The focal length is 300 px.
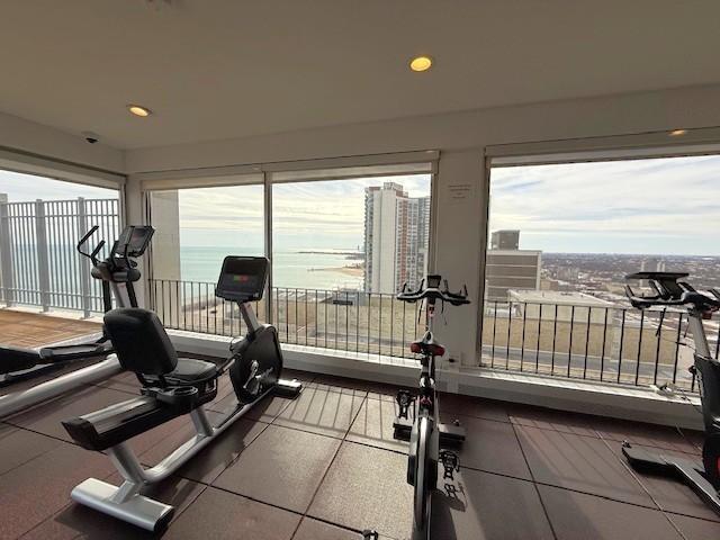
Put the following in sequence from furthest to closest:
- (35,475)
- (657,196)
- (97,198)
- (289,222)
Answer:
(97,198) > (289,222) > (657,196) > (35,475)

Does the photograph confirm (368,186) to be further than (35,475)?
Yes

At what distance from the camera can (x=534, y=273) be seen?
2.78 metres

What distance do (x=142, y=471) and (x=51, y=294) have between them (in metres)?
5.16

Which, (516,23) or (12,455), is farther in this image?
(12,455)

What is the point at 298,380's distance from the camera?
2953 mm

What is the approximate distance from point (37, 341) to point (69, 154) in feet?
7.53

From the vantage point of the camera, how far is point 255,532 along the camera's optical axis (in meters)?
1.40

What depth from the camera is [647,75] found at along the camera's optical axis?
200 cm

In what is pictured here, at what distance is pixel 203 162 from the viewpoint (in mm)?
3410

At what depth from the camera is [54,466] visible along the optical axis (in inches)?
70.1

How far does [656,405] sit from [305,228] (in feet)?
11.5

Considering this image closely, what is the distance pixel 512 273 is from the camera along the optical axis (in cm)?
280

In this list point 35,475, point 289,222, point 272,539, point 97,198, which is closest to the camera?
point 272,539

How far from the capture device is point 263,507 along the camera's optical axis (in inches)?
60.2

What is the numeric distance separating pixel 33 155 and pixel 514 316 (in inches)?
196

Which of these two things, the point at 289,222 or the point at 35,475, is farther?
the point at 289,222

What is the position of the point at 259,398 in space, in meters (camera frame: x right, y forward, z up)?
(-0.85, 2.53, -1.09)

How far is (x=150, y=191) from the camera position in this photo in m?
3.83

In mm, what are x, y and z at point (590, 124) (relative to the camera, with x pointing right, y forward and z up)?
(1793, 2322, 1135)

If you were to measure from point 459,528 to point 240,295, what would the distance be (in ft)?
6.54

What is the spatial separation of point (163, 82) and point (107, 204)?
2.86 metres

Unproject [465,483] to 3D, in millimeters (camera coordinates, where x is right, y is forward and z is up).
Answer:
(606, 1716, -1227)
